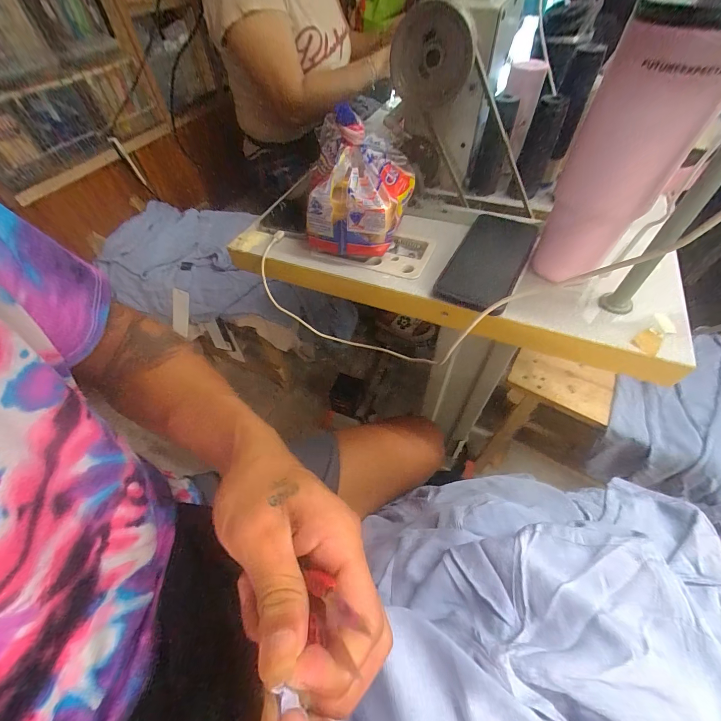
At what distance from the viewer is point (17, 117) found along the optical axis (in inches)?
24.17

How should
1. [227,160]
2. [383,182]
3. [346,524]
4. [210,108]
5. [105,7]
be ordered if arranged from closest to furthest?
[346,524], [383,182], [105,7], [210,108], [227,160]

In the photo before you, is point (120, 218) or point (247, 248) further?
point (120, 218)

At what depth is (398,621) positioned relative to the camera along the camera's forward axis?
0.230m

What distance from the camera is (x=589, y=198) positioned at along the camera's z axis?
309 mm

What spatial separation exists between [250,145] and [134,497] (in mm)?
913

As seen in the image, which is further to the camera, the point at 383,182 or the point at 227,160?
the point at 227,160

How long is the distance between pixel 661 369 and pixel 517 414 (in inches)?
15.25

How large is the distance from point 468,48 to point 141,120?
814mm

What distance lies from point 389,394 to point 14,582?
0.981 metres

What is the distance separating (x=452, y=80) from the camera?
0.381 metres

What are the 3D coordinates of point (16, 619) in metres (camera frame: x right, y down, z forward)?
(-0.202, 0.152, 0.192)

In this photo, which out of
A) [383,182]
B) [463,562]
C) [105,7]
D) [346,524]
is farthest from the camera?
[105,7]

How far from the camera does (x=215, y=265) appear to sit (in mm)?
774

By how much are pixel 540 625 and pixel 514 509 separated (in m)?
0.100

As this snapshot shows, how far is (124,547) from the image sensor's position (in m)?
0.265

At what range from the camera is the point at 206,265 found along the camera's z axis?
781mm

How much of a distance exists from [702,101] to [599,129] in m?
0.068

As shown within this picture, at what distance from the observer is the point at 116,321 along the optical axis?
0.298 metres

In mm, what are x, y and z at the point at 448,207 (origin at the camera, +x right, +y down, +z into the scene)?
(128, -223, 476)

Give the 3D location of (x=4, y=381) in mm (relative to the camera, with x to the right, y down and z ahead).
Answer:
(-210, 12, 193)

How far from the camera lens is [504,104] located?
1.341ft

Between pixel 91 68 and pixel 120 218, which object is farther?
pixel 120 218
